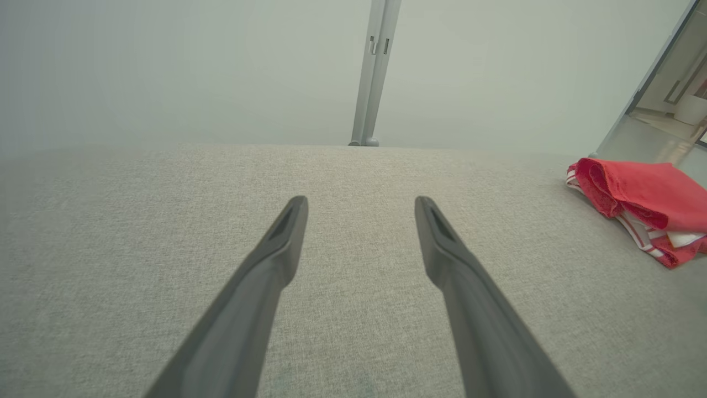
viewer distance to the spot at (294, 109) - 67.5cm
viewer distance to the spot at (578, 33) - 75.4cm
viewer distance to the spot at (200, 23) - 52.9cm
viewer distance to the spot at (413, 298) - 21.1cm
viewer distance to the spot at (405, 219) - 28.5cm
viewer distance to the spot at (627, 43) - 80.5cm
